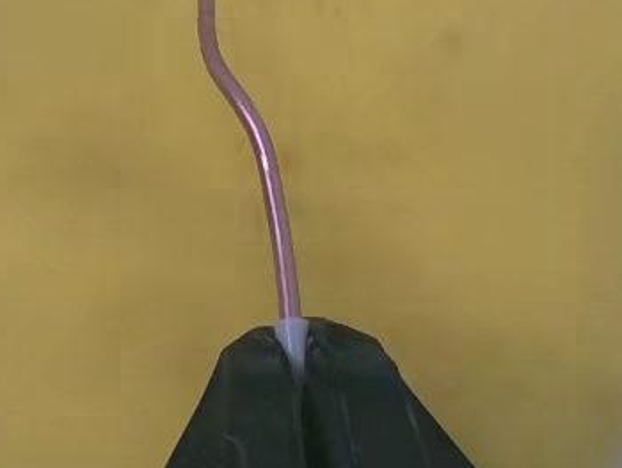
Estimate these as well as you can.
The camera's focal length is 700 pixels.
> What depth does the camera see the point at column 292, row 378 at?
3.2 inches
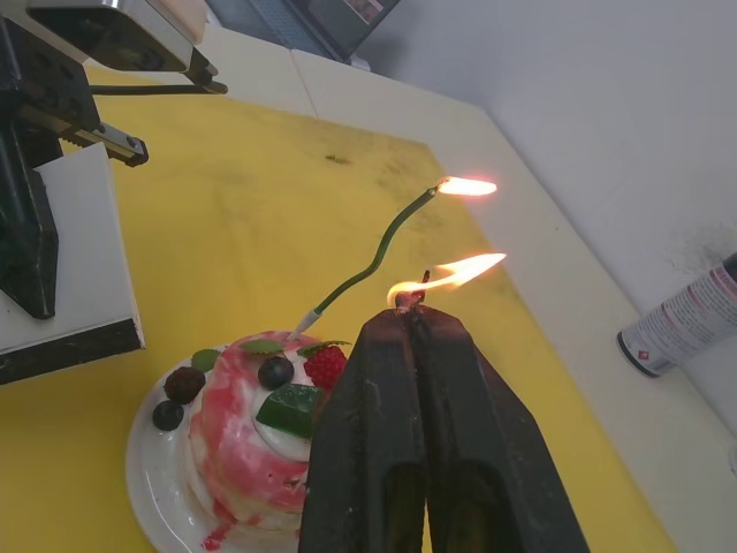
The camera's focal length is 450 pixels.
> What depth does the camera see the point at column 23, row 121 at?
6.9 inches
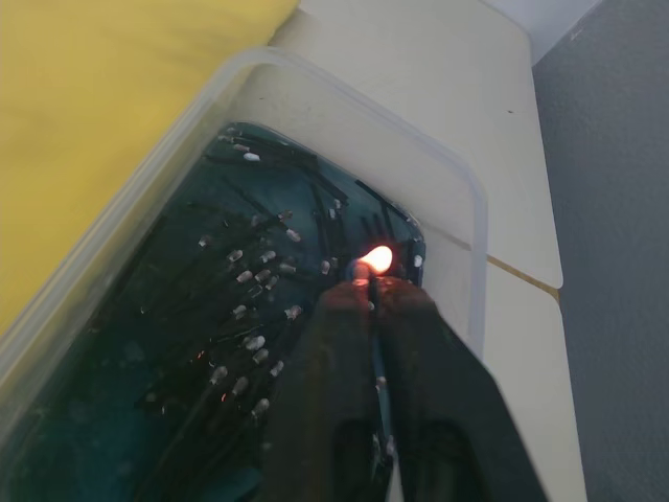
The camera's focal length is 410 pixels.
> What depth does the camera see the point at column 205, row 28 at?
9.9 inches
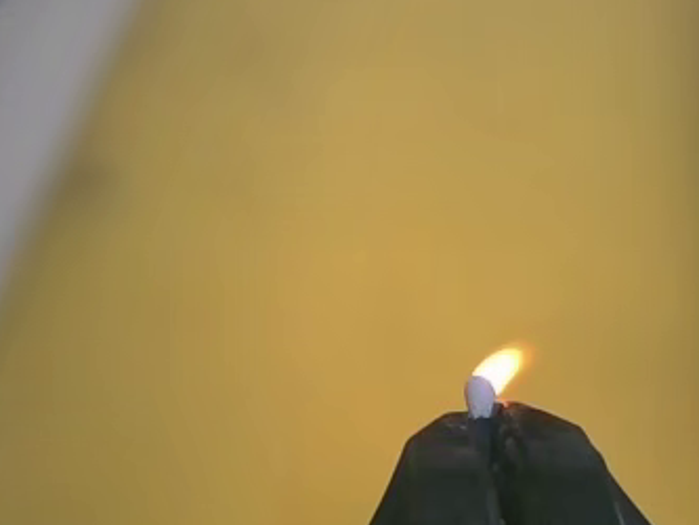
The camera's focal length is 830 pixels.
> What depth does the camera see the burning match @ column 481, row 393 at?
4.1 inches
